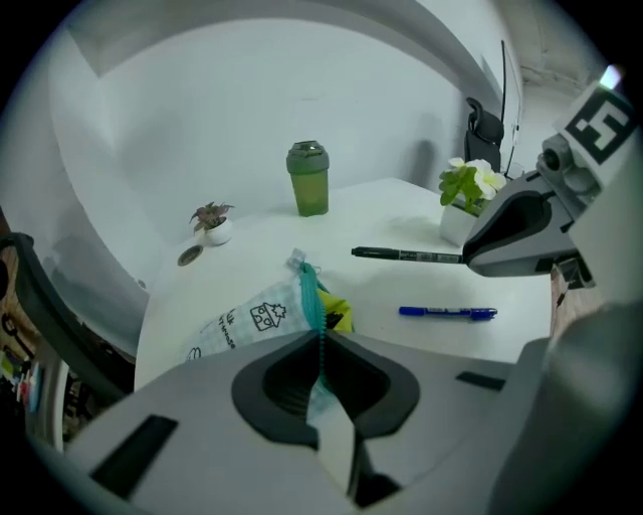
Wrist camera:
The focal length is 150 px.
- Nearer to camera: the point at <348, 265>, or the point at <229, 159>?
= point at <348, 265>
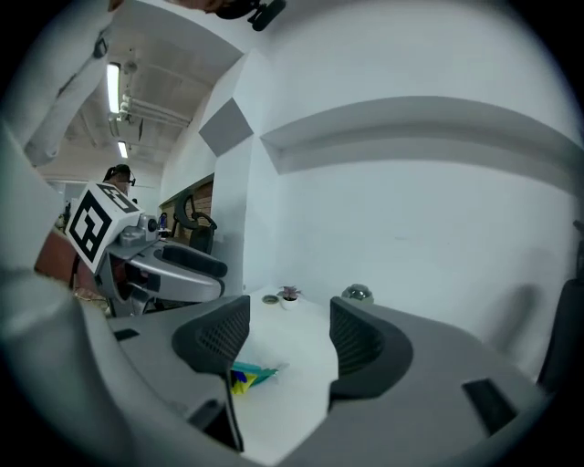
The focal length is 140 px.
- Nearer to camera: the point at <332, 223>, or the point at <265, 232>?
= point at <332, 223>
